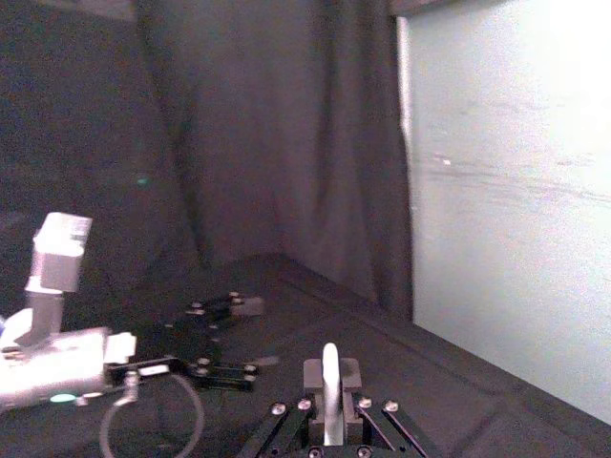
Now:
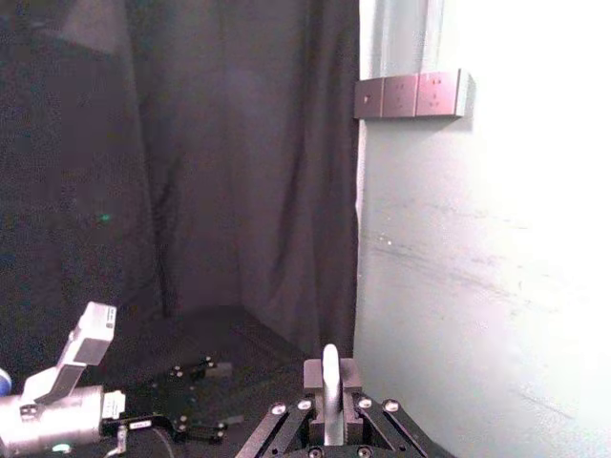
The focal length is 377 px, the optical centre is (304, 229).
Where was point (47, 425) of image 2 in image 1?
[40, 372]
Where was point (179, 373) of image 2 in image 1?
[200, 311]
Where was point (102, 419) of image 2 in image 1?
[105, 364]
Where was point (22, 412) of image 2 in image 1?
[6, 357]
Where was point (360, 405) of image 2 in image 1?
on the gripper
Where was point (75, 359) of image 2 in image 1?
[43, 284]
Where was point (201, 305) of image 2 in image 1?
[241, 255]
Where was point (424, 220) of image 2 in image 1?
[488, 126]
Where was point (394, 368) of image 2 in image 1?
[463, 309]
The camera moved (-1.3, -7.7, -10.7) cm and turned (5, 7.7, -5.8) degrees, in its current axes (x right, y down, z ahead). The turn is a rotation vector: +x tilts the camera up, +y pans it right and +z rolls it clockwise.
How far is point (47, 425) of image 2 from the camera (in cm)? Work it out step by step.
Match in image 1: (40, 372)
Lens distortion: small
Without the rotation = (40, 372) rotated by (-5, -7.7, 5.8) degrees = (-74, 396)
Parallax in x = -74 - 47 = -121 px
Pixels from centre = -74 - 304 = -378 px
Depth = (focal length · move right - pixels from centre · move ahead) / parallax = (377 · (-1.3) - (-378) · (-10.7)) / (-121) = (-490.1 - 4044.6) / (-121) = -4534.7 / (-121) = 37.5 cm
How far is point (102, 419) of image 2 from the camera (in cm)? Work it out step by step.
Match in image 1: (105, 364)
Lens distortion: small
Without the rotation = (105, 364) rotated by (-5, -7.7, 5.8) degrees = (9, 390)
Parallax in x = 9 - 102 = -93 px
Pixels from centre = 9 - 304 = -295 px
Depth = (focal length · move right - pixels from centre · move ahead) / parallax = (377 · (-1.3) - (-295) · (-10.7)) / (-93) = (-490.1 - 3156.5) / (-93) = -3646.6 / (-93) = 39.2 cm
